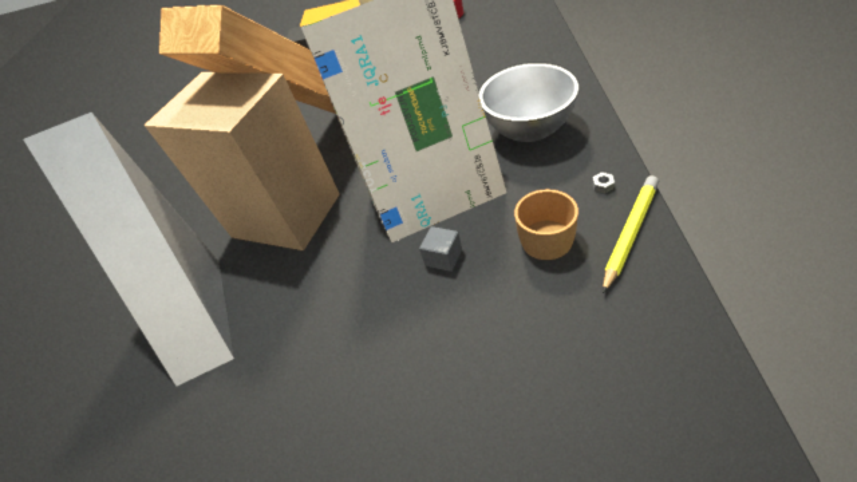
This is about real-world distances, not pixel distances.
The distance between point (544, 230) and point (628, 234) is 66 millimetres.
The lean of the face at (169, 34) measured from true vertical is 46 deg.
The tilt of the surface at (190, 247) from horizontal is 90 deg.
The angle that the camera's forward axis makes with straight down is 42 deg.
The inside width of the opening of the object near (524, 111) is 88 millimetres.
